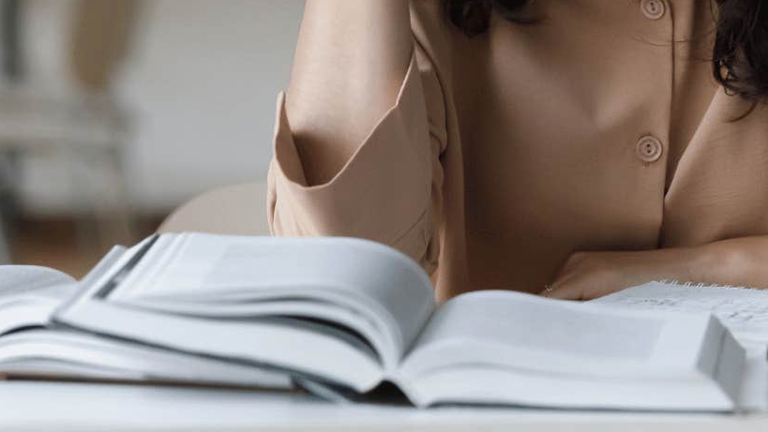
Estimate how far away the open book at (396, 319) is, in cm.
225.7
